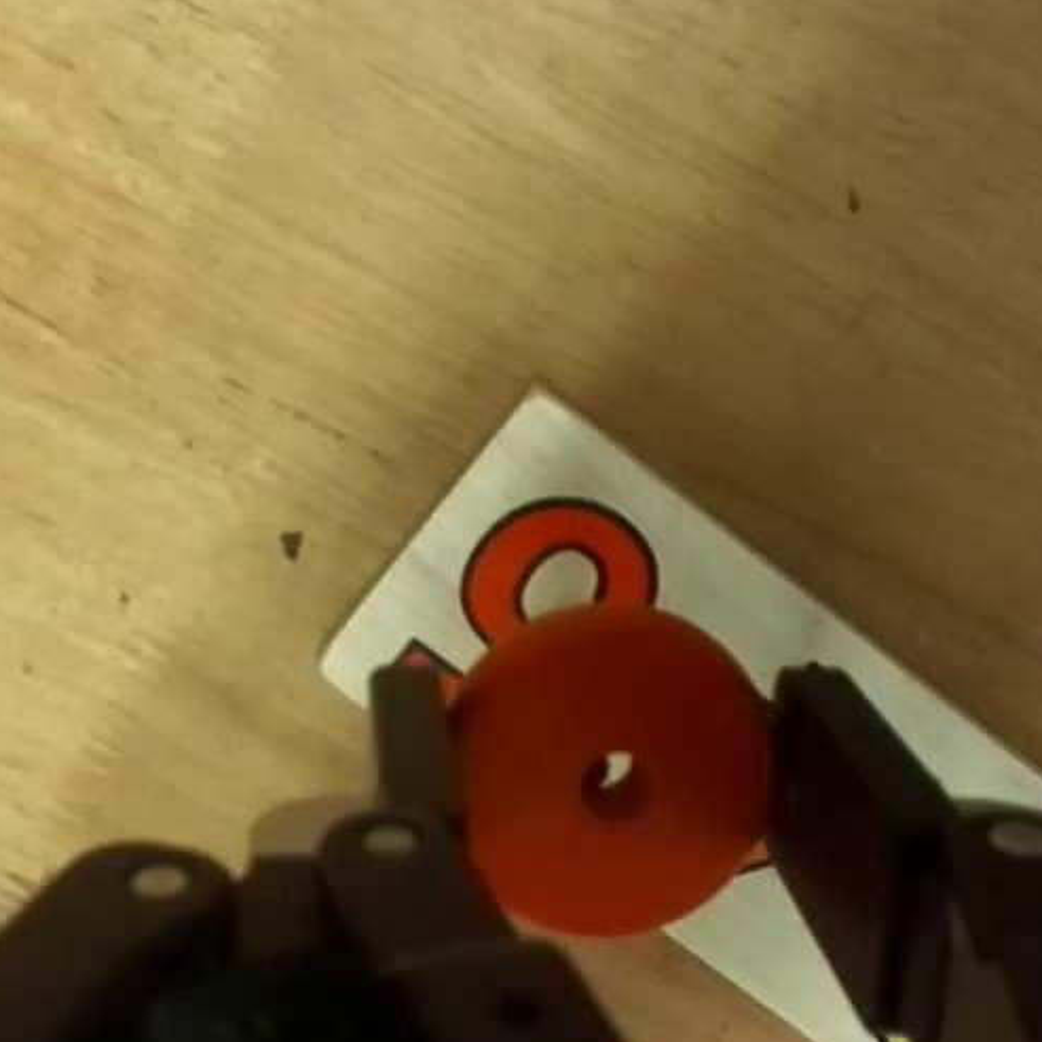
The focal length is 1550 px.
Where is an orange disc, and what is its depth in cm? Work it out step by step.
Pixel: (605, 713)
Opposite edges: (593, 606), (638, 931)
Size in the image = √((638 − 593)² + (931 − 606)²) = 328 px
True size ≈ 3.5 cm
Depth = focal length × true size / size in the image = 1550 × 3.5 / 328 = 16.5 cm
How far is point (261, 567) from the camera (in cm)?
23.9
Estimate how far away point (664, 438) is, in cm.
22.9
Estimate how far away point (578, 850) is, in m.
0.164
